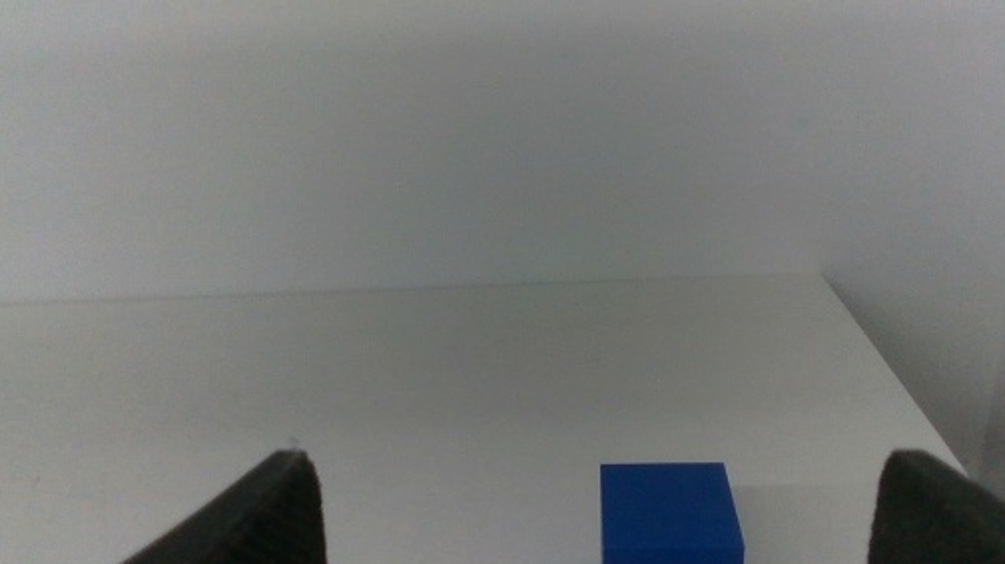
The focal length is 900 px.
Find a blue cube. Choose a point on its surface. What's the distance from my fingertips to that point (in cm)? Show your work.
Where the fingertips would meet: pixel (592, 526), depth ≈ 11.9 cm
Blue cube: pixel (670, 547), depth ≈ 31.5 cm
Ahead = object depth - fingertip depth = 31.5 - 11.9 = 19.6 cm
Right of the fingertips ≈ 3.9 cm
Down from the fingertips ≈ 6.0 cm
Total distance = √(ahead² + right² + down²) = √(19.6² + 3.9² + 6.0²) = 20.9 cm
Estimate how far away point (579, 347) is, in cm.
57.3
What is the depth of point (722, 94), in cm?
61.1
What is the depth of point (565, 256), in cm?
65.8
